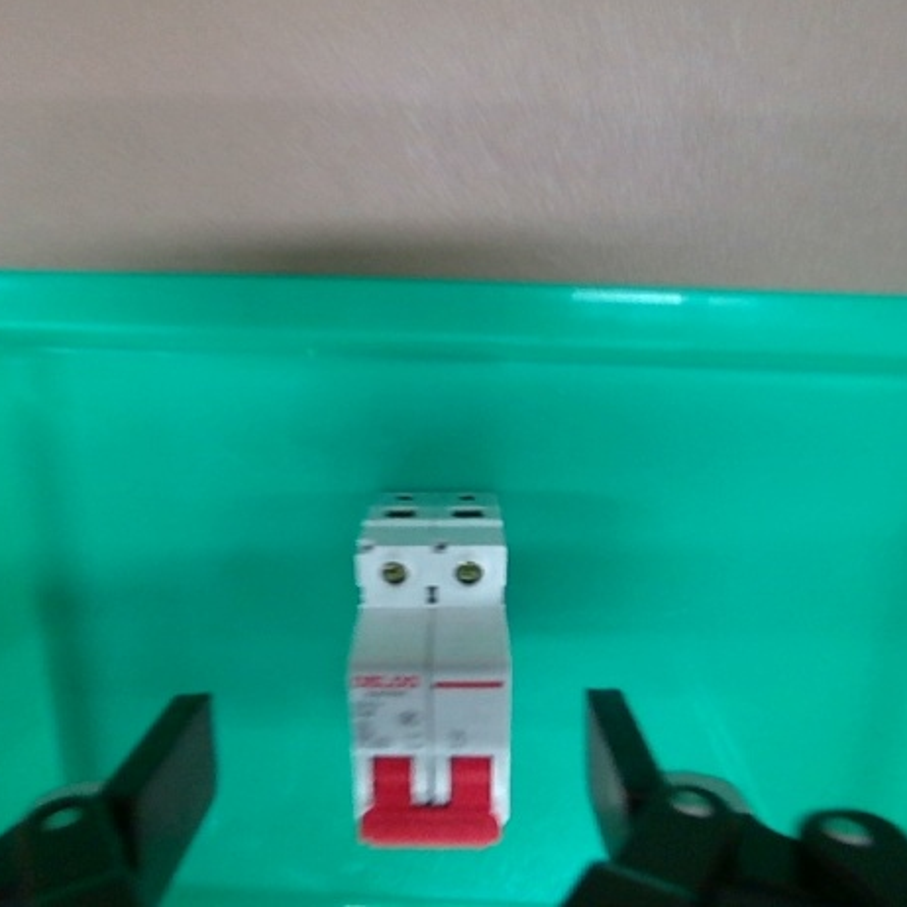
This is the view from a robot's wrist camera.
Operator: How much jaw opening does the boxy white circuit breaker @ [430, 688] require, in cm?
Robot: 3.5 cm
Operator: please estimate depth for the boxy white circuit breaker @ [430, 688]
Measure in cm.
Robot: 16.5 cm
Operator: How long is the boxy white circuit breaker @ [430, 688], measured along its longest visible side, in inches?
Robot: 3.3 in
